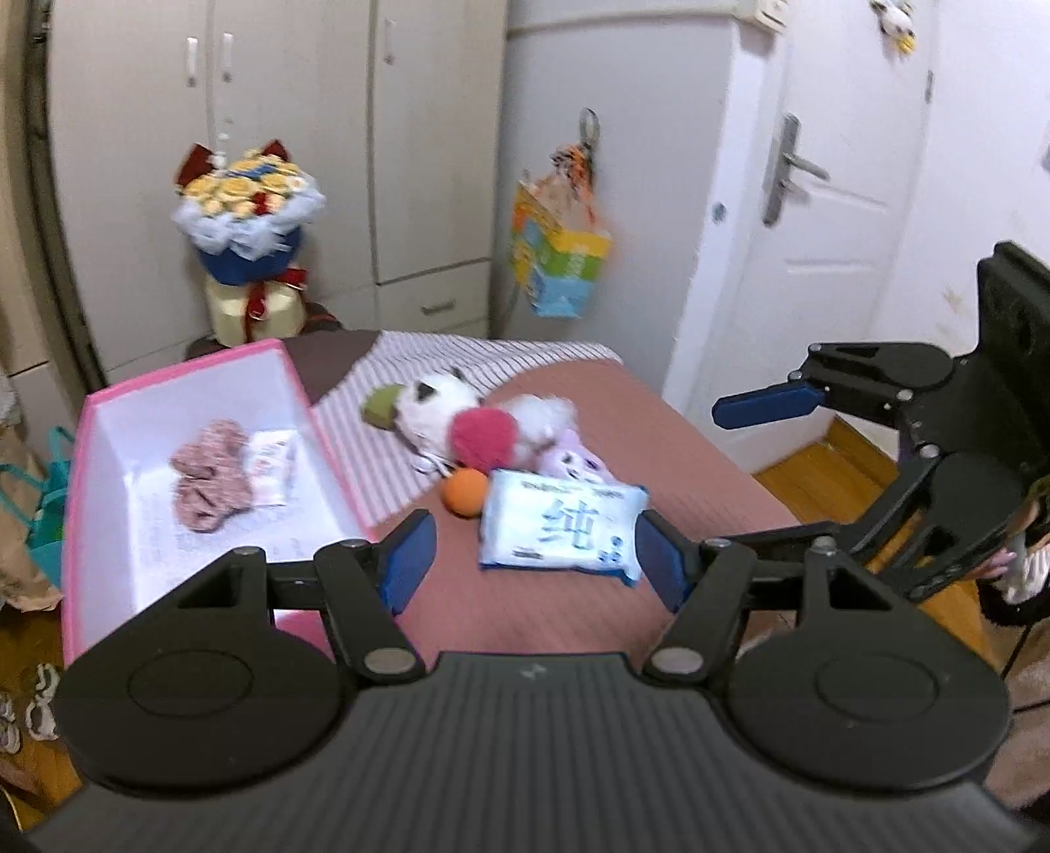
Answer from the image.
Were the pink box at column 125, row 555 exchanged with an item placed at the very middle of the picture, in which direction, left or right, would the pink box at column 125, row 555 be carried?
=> Right
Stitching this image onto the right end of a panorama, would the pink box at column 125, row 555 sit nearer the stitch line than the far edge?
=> Yes
